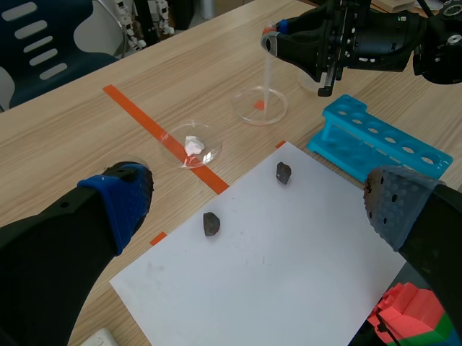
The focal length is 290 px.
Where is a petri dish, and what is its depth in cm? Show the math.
Pixel: (174, 154)
Edges: (162, 144), (221, 144)
Apparent size = 221 - 162 = 59 px
Physical size: about 8.9 cm
Distance = focal length * physical size / apparent size = 290 * 8.9 / 59 = 43.7 cm
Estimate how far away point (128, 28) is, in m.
1.750
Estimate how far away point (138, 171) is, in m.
0.108
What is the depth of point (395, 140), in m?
0.324
